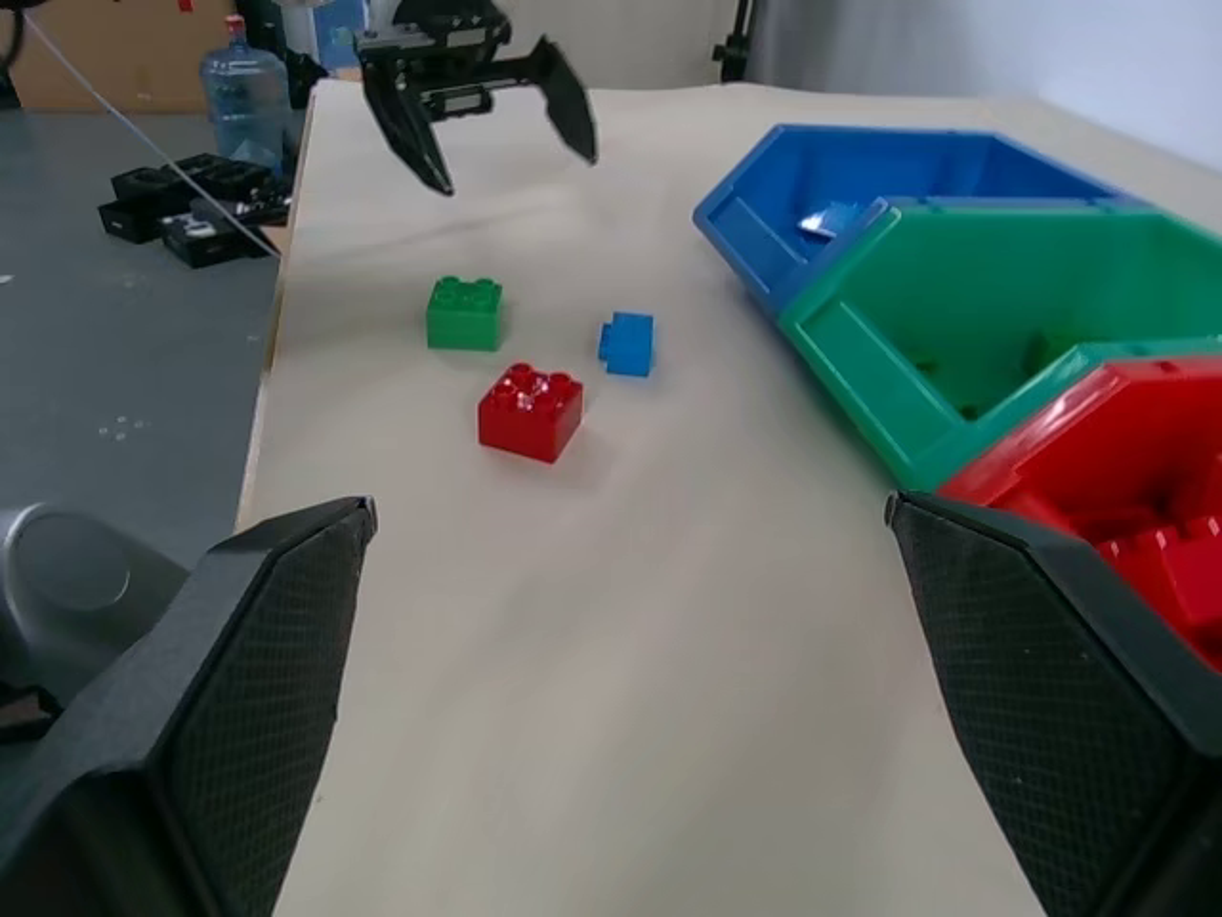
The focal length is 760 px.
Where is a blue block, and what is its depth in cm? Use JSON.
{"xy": [625, 342], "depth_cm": 32.8}
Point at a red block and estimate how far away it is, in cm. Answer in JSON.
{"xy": [531, 409], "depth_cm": 27.2}
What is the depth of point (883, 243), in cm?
29.8
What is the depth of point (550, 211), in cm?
47.1
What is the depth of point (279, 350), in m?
0.322
